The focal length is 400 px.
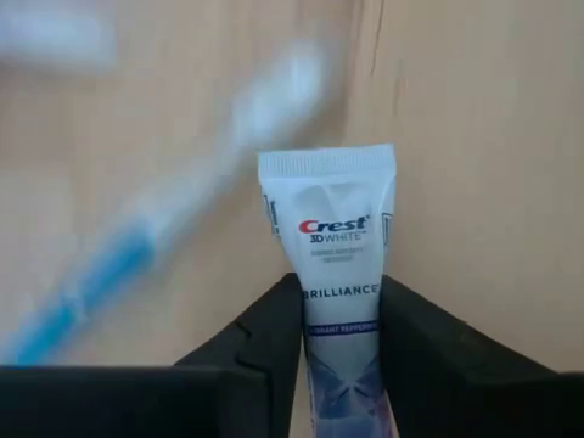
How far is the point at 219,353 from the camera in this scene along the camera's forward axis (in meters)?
0.06

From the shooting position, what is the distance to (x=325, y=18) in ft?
0.47

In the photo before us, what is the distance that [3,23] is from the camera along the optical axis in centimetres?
15.6

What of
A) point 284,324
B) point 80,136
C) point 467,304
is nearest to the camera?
point 284,324

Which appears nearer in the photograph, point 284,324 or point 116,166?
point 284,324

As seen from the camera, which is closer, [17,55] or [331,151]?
[331,151]

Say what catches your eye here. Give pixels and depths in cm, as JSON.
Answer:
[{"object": "small white Crest toothpaste tube", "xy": [329, 231], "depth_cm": 9.6}]

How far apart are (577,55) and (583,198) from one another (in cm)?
5.0

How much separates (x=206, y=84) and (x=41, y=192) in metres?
0.07

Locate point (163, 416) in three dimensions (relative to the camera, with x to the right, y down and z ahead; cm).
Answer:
(-1.1, 1.7, 3.5)

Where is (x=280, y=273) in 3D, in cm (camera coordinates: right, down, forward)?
(-0.4, 1.8, 13.1)

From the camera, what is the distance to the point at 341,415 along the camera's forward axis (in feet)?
0.30

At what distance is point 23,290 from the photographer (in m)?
0.14

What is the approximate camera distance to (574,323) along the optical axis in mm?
119

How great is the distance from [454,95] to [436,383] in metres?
0.10

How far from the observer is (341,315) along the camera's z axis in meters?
0.09

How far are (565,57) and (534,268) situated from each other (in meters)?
0.07

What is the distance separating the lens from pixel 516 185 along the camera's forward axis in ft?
0.42
